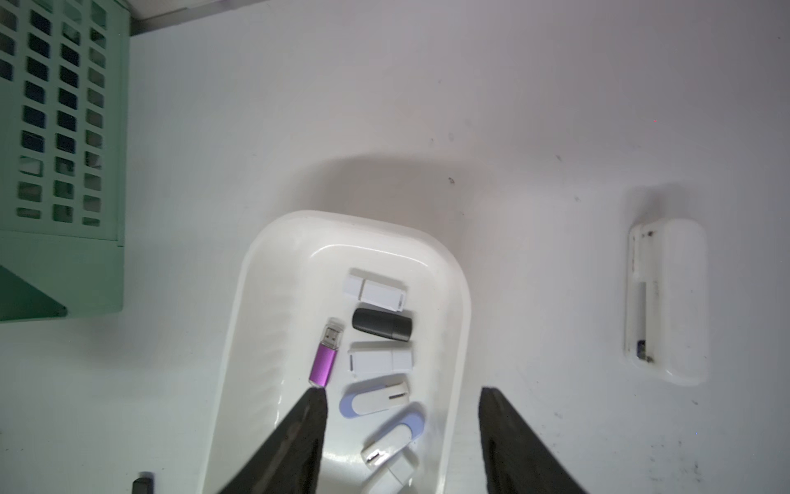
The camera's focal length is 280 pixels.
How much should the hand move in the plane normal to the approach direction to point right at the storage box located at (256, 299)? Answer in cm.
To center the storage box located at (256, 299) on the tool axis, the gripper moves 10.7 cm to the left and 4.2 cm down.

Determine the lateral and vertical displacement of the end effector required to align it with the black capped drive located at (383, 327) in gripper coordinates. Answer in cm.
It's 1.0 cm to the left and 7.5 cm down.

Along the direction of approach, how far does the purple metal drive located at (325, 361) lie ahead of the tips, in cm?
11.1 cm along the approach axis.

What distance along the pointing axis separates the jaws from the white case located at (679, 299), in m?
Estimated 0.086 m.

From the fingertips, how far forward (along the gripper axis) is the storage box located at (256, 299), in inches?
The storage box located at (256, 299): 4.4 in.

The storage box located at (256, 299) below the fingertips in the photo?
No.

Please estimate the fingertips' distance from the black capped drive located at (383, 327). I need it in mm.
Distance is 141 mm.

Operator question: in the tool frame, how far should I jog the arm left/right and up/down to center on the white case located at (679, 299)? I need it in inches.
Aligning the claw with the white case located at (679, 299) in the tool frame takes 7.3 in to the right and 0.9 in down.

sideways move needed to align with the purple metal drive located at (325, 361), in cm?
It's 6.1 cm to the left.

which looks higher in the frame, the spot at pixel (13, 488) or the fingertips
In the frame, the fingertips appear higher than the spot at pixel (13, 488).

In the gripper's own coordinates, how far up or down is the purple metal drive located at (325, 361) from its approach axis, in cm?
The up/down move of the end effector in its own frame that lines it up with the purple metal drive located at (325, 361) is 10.4 cm down.

